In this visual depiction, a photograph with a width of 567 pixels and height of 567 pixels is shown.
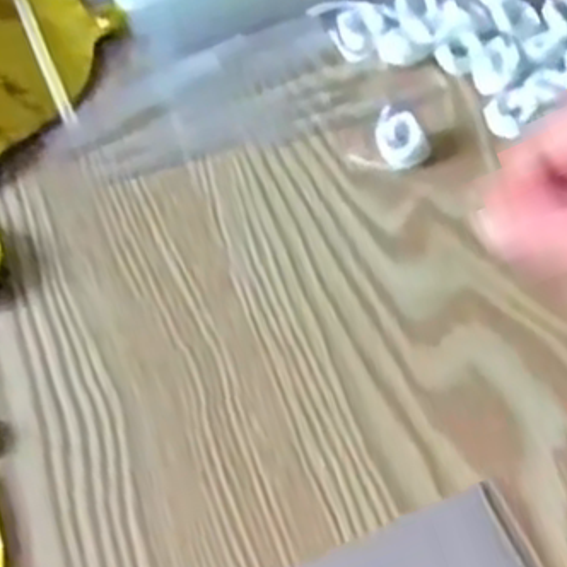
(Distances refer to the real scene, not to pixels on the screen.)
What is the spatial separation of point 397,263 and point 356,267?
16 millimetres

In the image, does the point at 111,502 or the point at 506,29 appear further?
the point at 506,29

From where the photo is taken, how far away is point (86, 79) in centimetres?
49.8

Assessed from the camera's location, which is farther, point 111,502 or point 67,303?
point 67,303

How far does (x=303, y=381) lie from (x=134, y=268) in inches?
3.21

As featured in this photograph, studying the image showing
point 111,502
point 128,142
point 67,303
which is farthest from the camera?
point 128,142

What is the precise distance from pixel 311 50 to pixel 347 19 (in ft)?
0.072

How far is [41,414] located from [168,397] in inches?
1.69

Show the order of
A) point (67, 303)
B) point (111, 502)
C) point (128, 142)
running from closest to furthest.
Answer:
1. point (111, 502)
2. point (67, 303)
3. point (128, 142)

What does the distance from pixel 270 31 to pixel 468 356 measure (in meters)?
0.181

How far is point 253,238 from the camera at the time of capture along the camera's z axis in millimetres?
446

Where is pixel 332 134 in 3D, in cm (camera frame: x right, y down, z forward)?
(2.0, -6.2, 47.6)

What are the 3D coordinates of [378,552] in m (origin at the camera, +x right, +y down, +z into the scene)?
(0.031, 0.087, 0.372)

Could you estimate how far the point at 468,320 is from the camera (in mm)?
418

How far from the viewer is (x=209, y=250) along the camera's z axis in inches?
17.50

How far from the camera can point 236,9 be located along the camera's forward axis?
19.95 inches

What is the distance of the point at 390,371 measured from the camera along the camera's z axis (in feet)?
1.340

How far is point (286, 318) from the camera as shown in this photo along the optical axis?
0.425 metres

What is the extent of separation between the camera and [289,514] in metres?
0.380

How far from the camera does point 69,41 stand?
19.84 inches

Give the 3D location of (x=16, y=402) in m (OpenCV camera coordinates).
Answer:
(-0.091, 0.041, 0.410)

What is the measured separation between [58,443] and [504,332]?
0.527 feet
